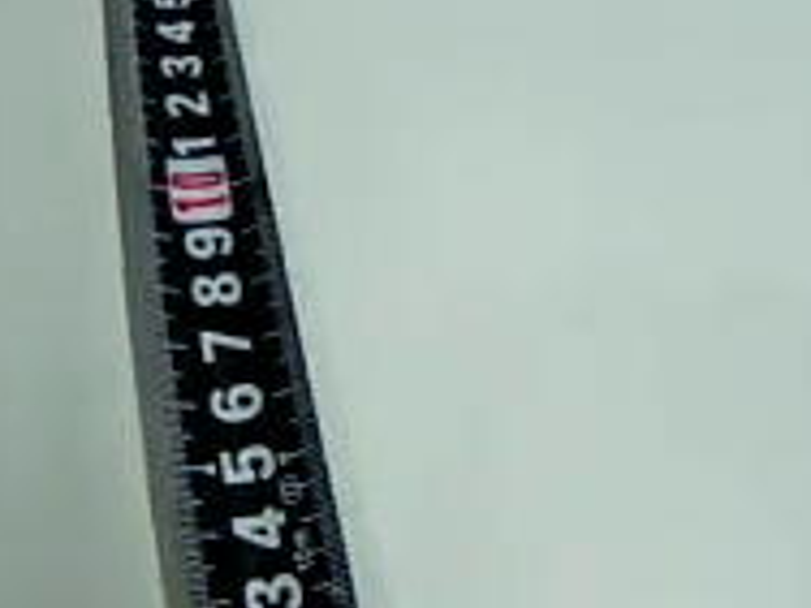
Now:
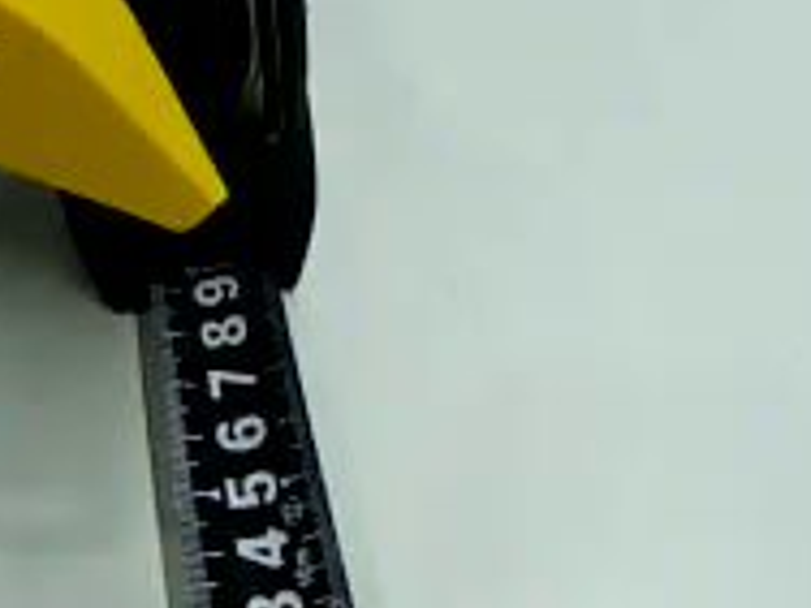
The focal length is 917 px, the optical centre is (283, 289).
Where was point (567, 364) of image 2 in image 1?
out of view
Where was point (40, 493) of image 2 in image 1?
out of view
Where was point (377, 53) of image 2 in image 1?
out of view
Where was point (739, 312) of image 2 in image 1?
out of view
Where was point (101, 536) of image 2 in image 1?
out of view
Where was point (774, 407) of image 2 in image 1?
out of view
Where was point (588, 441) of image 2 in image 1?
out of view
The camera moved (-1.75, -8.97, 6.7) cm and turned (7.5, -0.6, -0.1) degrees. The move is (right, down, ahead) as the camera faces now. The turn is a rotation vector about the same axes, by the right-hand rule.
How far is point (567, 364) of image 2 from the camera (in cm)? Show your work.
Match in image 1: out of view, so can't triangulate
Estimated depth ≈ 16.0 cm
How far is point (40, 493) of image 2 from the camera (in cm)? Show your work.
Match in image 1: out of view, so can't triangulate
Estimated depth ≈ 15.0 cm
